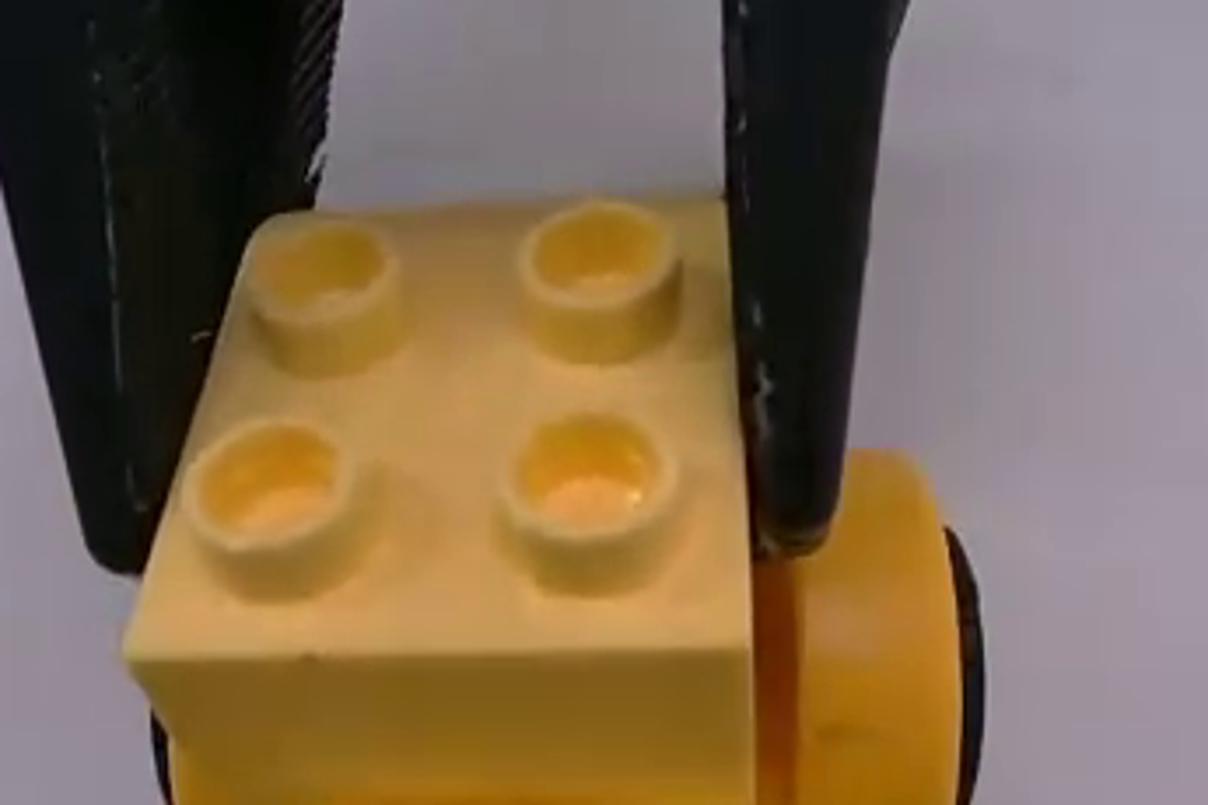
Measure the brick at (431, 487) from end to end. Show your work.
Real span ≈ 3.8 cm
Edges: (414, 210), (451, 804)
Apparent span = √((451 − 414)² + (804 − 210)²) = 595 px
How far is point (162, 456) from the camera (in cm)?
7.9
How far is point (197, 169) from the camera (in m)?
0.089
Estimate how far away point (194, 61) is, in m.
0.099
